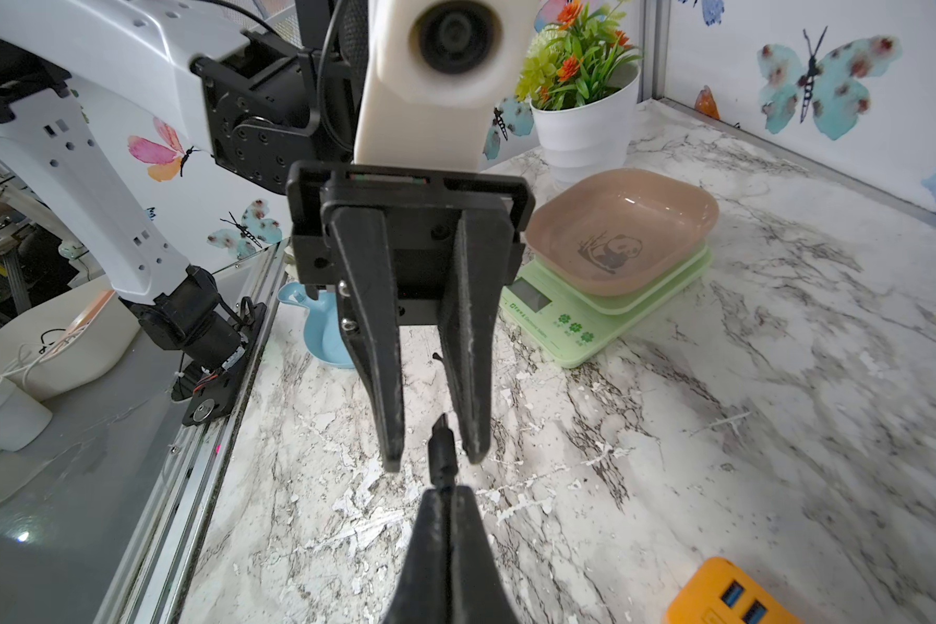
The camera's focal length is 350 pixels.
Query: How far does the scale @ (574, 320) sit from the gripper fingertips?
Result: 27.1 cm
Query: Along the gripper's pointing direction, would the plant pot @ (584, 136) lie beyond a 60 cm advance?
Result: no
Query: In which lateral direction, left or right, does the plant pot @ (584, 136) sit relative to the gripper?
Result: right
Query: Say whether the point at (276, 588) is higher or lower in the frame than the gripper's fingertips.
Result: lower
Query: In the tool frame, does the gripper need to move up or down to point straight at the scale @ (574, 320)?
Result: down
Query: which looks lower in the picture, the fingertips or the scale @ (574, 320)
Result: the fingertips
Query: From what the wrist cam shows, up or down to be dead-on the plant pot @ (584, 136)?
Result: up
